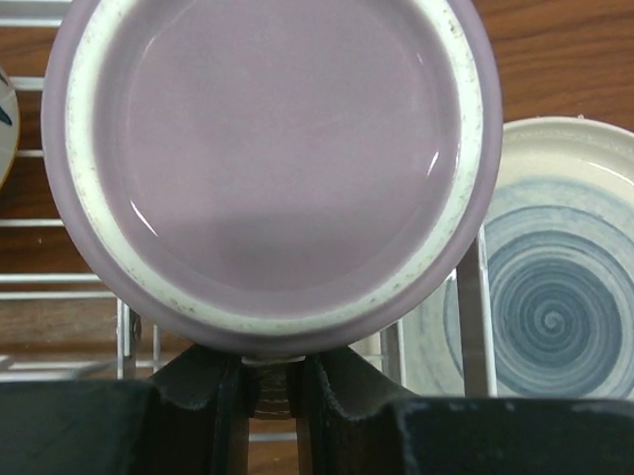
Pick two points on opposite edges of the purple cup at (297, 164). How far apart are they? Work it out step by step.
Real span ≈ 8.4 cm
Edge pixels: (46, 164), (498, 164)
Span in pixels = 498 - 46 = 452 px
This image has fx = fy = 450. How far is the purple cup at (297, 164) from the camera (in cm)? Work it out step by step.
Distance from the camera = focal length * real span / span in pixels = 450 * 8.4 / 452 = 8.4 cm
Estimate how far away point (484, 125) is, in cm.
8.2
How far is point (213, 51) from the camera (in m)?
0.08
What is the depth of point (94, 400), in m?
0.03
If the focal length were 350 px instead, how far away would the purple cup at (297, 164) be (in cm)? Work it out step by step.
Distance from the camera = focal length * real span / span in pixels = 350 * 8.4 / 452 = 6.5 cm
